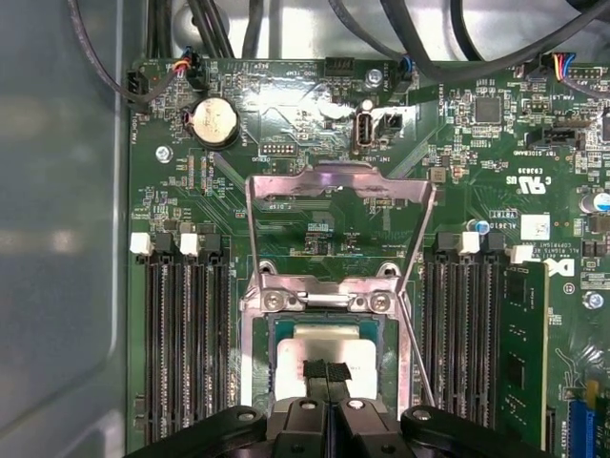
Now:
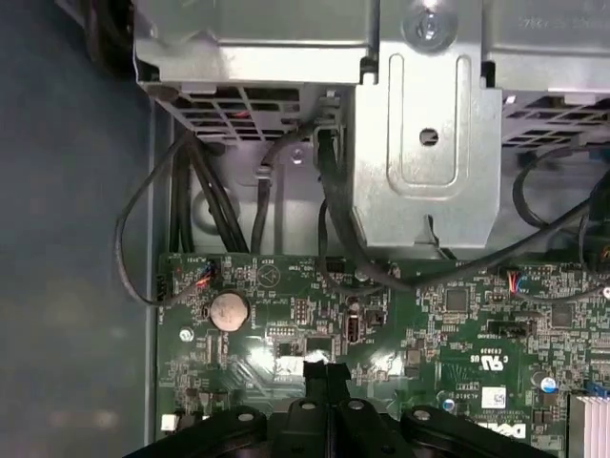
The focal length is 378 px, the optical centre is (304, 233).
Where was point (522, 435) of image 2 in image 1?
[571, 273]
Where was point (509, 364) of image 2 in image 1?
[552, 186]
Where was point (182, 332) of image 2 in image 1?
[159, 150]
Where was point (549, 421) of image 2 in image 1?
[603, 253]
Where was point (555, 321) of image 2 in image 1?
[606, 134]
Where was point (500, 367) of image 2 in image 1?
[542, 190]
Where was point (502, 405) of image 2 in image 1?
[546, 237]
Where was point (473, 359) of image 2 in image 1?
[509, 180]
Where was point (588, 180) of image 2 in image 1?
out of view
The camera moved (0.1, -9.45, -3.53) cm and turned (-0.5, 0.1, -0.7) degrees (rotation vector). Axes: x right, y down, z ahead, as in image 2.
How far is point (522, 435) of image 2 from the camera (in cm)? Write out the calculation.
In image 1: (571, 273)
Lens distortion: small
Corrected for the turn = (571, 273) rotated by (0.5, -0.1, 0.7) degrees = (569, 273)
Parallax in y = 273 - 435 = -162 px
Pixels from centre = 273 - 233 = 40 px
Depth = (focal length * move down - pixels from centre * move ahead) / parallax = (378 * (-9.45) - 40 * (-3.53)) / (-162) = (-3572.1 - (-141.2)) / (-162) = -3430.9 / (-162) = 21.2 cm
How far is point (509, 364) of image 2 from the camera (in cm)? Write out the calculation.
In image 1: (552, 186)
Lens distortion: small
Corrected for the turn = (552, 186) rotated by (0.5, -0.1, 0.7) degrees = (552, 186)
Parallax in y = 186 - 364 = -178 px
Pixels from centre = 186 - 233 = -47 px
Depth = (focal length * move down - pixels from centre * move ahead) / parallax = (378 * (-9.45) - (-47) * (-3.53)) / (-178) = (-3572.1 - 165.91) / (-178) = -3738.01 / (-178) = 21.0 cm
